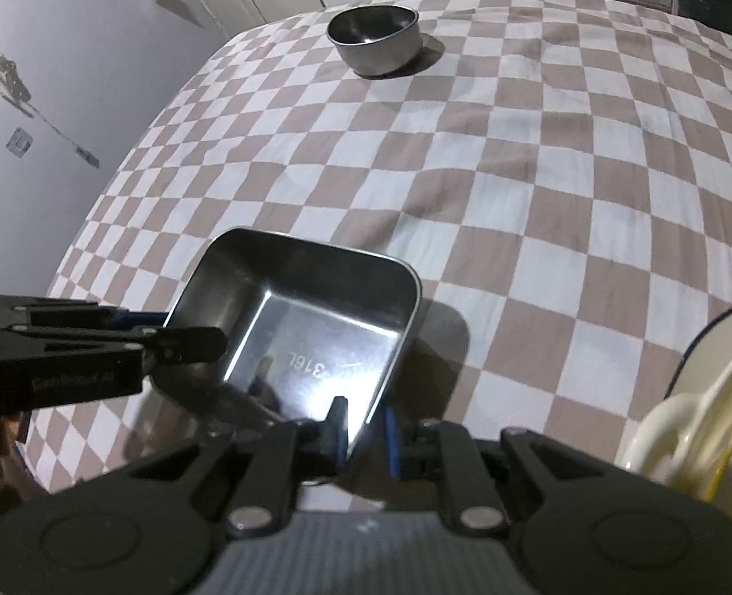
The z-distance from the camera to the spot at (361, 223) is 24.9 centimeters.
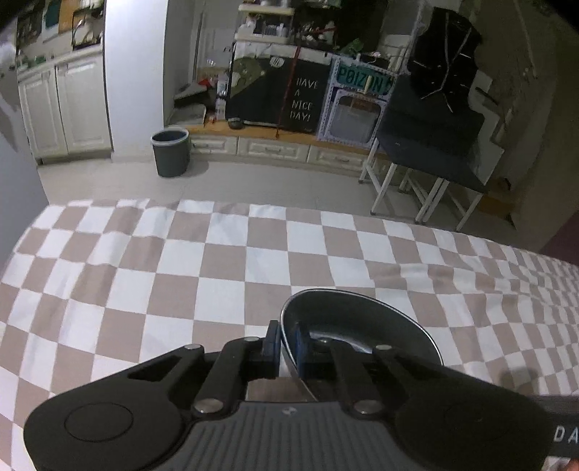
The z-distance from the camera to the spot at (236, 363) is 8.5 centimeters.
